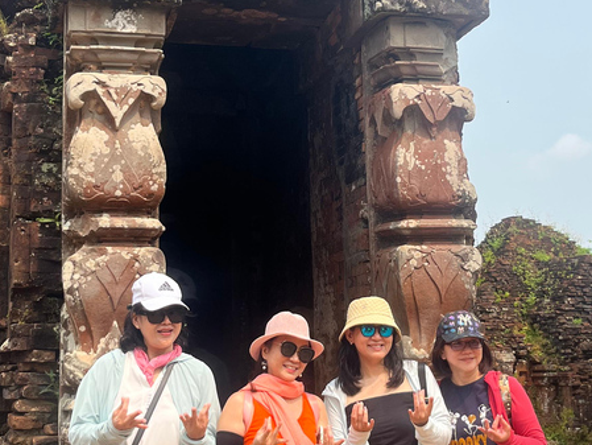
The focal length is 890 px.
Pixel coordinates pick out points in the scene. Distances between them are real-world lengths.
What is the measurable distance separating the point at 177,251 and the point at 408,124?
4522 millimetres

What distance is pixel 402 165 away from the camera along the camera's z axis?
16.3 ft

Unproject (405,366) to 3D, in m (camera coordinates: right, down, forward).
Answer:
(0.45, 0.59, 3.65)

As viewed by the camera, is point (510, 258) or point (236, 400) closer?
point (236, 400)

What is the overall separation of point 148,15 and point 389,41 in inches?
55.6

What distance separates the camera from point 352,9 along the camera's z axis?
215 inches

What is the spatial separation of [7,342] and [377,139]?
2521mm

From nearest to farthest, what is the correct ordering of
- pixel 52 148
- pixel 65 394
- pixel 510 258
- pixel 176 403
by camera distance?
pixel 176 403
pixel 65 394
pixel 52 148
pixel 510 258

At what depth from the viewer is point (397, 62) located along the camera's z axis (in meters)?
5.18

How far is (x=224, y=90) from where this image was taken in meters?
8.52

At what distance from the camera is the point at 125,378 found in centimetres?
313

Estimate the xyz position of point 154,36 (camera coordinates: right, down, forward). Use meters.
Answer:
(-0.76, -1.00, 4.76)

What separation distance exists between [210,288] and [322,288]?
2916 millimetres

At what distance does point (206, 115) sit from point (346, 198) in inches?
126

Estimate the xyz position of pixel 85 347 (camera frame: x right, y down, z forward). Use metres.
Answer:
(-1.04, 0.62, 4.40)

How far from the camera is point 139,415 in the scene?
2854 millimetres

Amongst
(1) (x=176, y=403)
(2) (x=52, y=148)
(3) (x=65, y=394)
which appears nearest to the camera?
(1) (x=176, y=403)

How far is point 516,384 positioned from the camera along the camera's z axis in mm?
3608

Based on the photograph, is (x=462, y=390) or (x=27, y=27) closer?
(x=462, y=390)

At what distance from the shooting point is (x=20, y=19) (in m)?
5.54

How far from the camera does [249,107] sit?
8.37m

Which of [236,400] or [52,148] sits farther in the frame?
[52,148]

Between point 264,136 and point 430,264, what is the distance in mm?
3377
